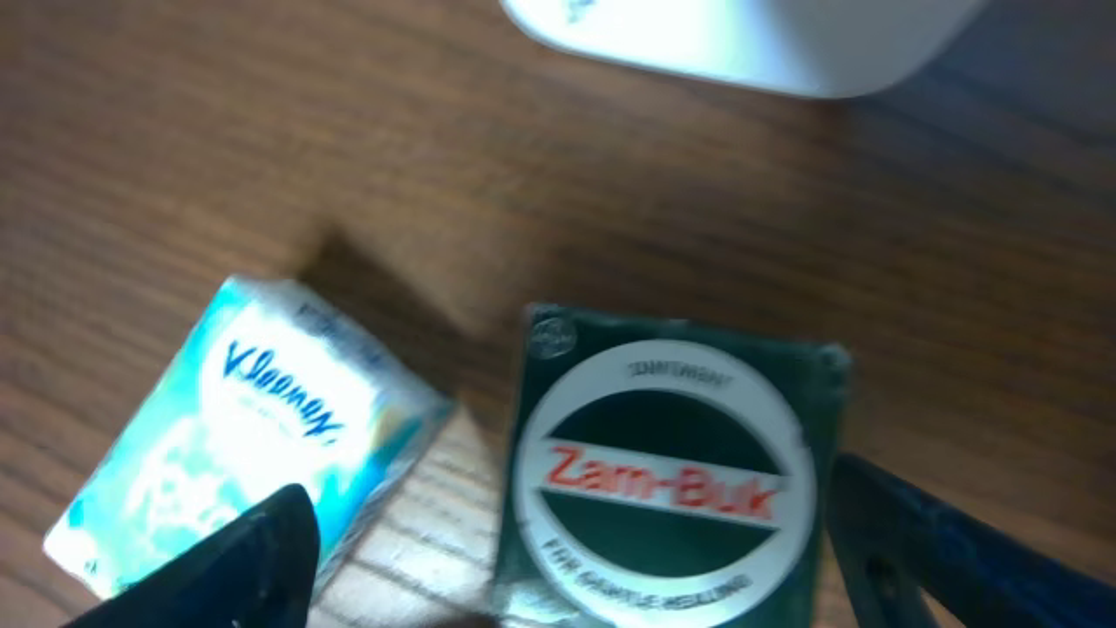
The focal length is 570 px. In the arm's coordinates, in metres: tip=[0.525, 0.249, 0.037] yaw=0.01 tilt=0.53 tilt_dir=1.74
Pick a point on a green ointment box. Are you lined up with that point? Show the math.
Green ointment box: at (680, 412)
Spot straight below the gripper: (558, 502)
Error right in the image ≈ 0.023 m
Error up in the image ≈ 0.017 m
Image right, in the arm's axes = (cos(yaw), sin(yaw)) = (cos(0.01), sin(0.01)) = (1.000, 0.010)
Image up, in the arm's axes = (-sin(yaw), cos(yaw)) = (-0.010, 1.000)
Move = error right × image right + error up × image up = 0.023 × (1.000, 0.010) + 0.017 × (-0.010, 1.000) = (0.023, 0.017) m
Goal = tip + move = (0.525, 0.249) + (0.023, 0.017) = (0.548, 0.266) m
Distance to move = √(0.023² + 0.017²) = 0.029 m
Lined up (within 0.02 m)? 0.029 ≥ 0.02, so no
